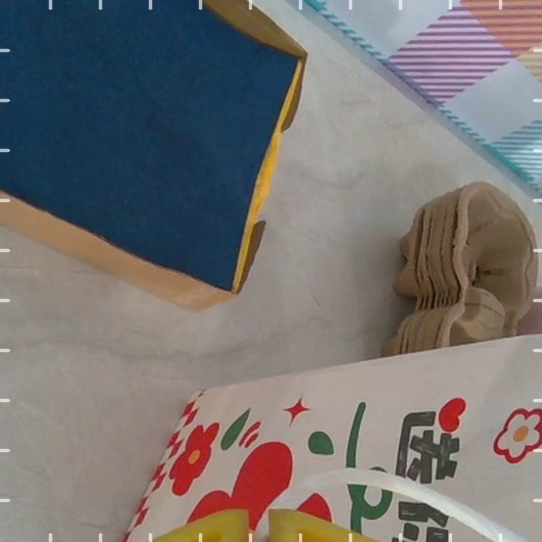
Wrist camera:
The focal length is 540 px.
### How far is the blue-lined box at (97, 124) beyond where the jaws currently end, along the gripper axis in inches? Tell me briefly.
The approach depth from the fingertips to the blue-lined box at (97, 124) is about 11.0 in.

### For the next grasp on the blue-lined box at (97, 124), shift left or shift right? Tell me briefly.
Relative to the gripper, the blue-lined box at (97, 124) is on the left.

